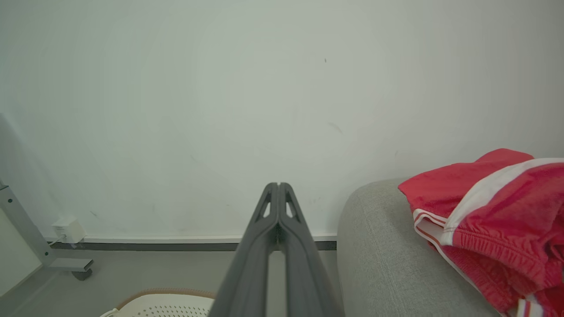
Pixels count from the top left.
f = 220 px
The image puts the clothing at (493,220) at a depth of 18.3 cm.
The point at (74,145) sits 68.0 cm from the camera.
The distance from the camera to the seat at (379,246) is 32.6 cm.
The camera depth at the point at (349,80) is 51.5 cm.
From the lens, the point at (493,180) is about 20.1 cm away.
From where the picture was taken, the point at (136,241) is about 82.8 cm away.
